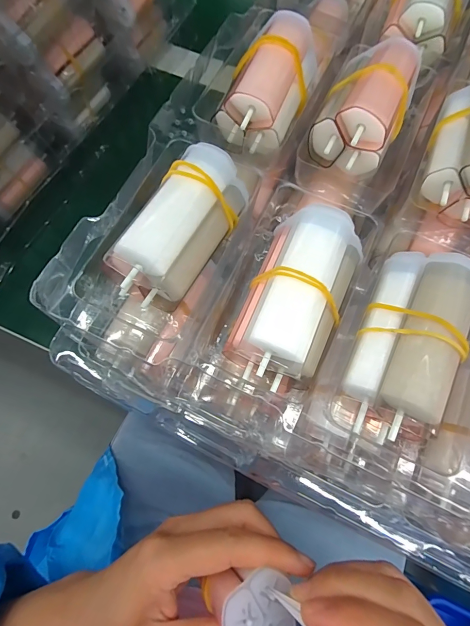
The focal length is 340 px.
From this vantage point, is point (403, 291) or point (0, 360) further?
point (0, 360)

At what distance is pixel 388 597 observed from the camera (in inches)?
5.48

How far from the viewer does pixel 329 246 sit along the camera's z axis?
125 millimetres

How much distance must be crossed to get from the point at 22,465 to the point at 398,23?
993 mm

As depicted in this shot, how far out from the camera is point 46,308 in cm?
12.6

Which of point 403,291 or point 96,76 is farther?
point 96,76

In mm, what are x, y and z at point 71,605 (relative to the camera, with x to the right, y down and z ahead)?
(-91, 163, 190)

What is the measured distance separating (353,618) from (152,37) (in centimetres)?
45.9

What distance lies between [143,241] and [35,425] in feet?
2.896

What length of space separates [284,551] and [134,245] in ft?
0.533

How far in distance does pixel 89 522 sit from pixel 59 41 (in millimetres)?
424

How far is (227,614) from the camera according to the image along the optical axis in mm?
156

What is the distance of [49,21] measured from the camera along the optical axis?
0.242m

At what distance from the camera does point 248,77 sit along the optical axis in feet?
0.503

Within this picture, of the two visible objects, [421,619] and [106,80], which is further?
[106,80]

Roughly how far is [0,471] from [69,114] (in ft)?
2.702

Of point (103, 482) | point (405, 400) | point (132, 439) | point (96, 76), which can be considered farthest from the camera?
point (132, 439)

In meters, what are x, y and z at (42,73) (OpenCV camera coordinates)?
(-0.143, -0.178, 0.254)

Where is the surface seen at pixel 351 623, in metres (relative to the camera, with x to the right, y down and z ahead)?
(0.045, 0.119, 0.131)

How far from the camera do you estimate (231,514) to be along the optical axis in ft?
0.647

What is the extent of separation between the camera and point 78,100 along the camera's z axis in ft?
0.960

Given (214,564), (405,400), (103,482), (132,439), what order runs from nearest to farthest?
(405,400) < (214,564) < (103,482) < (132,439)

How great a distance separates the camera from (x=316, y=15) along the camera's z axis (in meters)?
0.218
